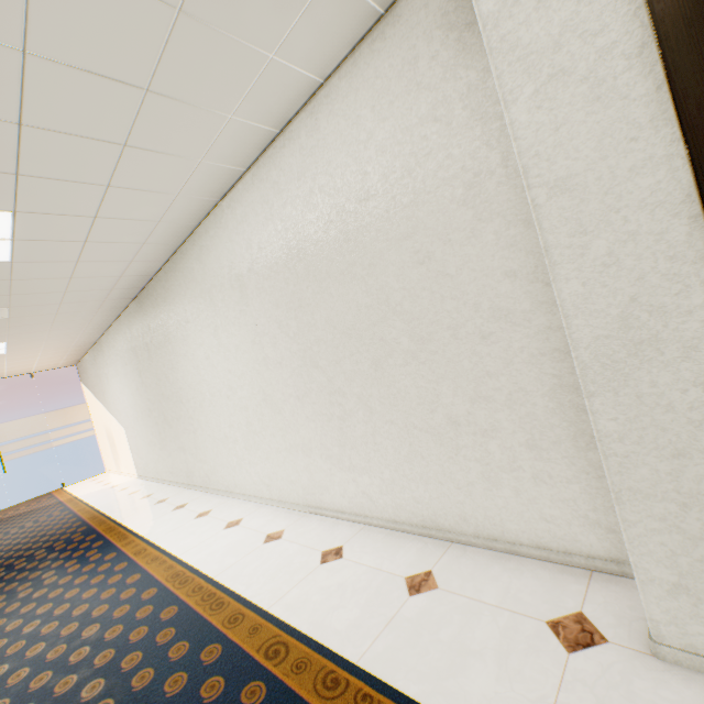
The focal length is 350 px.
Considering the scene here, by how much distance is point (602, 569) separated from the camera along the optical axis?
1.67 metres

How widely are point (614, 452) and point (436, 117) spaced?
5.64 feet

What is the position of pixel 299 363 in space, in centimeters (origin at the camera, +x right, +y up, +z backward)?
(-44, -10, -294)

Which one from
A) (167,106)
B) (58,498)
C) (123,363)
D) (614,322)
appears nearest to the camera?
(614,322)

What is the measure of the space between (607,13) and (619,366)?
1.04 m

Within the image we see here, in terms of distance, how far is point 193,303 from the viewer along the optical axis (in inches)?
160

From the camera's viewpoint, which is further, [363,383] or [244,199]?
[244,199]

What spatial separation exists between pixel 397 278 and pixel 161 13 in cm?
165

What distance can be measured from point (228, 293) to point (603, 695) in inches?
140

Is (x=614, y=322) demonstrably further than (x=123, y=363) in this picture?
No

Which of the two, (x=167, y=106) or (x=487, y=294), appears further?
(x=167, y=106)

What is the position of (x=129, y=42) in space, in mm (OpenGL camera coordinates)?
(-1042, 1448, -1646)

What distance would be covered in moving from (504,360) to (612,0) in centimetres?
131

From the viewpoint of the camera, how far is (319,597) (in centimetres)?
205

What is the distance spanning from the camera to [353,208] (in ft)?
7.41

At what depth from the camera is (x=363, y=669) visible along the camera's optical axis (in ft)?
4.93

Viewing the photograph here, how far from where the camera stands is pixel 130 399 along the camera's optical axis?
21.7 ft

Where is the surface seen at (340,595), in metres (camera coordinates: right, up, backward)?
(-0.07, -1.40, -2.02)

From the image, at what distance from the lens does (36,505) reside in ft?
24.4

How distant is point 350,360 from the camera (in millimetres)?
2539

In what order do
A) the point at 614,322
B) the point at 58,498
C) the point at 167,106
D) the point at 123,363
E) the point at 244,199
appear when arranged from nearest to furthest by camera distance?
the point at 614,322 → the point at 167,106 → the point at 244,199 → the point at 123,363 → the point at 58,498

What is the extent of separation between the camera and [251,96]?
7.09 ft

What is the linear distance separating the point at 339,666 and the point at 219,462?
130 inches
